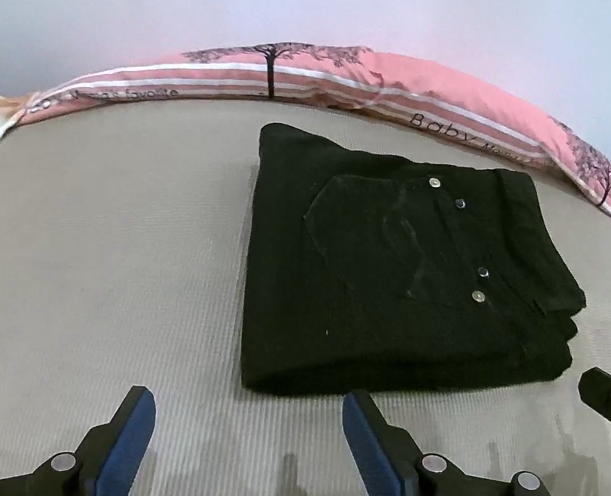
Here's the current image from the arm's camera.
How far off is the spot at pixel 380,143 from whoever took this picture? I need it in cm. Approx. 40.0 centimetres
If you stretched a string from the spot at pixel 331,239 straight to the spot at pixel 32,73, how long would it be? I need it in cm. Approx. 77.0 centimetres
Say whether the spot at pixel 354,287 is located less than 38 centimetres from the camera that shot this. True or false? True
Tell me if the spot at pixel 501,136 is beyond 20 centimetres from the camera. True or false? True
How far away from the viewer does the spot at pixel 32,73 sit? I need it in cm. Approx. 52.7 centimetres
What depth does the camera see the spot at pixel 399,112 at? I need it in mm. Approx. 427 millimetres
